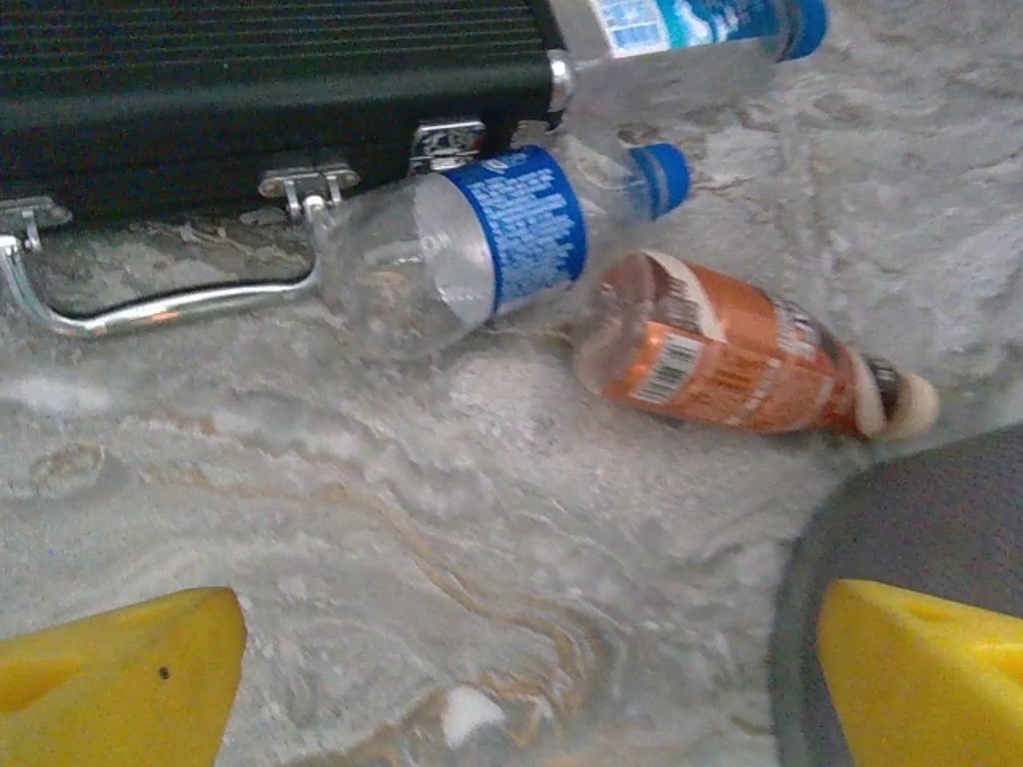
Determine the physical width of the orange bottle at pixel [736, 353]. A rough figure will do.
Roughly 5 cm.

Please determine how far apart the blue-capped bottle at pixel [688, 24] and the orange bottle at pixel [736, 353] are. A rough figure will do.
approx 15 cm

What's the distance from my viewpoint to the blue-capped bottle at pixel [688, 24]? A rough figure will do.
27 cm.

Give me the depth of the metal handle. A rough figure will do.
The depth is 22 cm.

